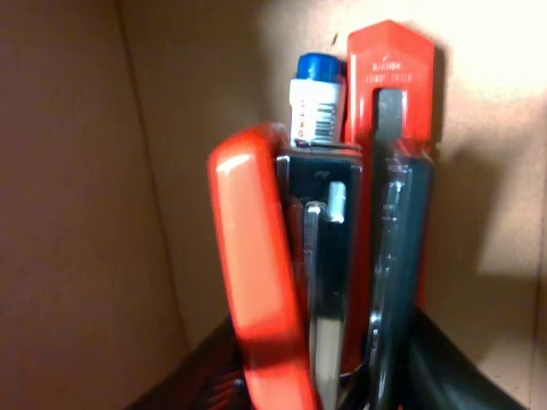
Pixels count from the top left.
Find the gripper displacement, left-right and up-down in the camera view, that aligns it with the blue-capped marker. Left 2 mm, up 59 mm
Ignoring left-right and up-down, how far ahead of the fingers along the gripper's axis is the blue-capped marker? Roughly 36 mm
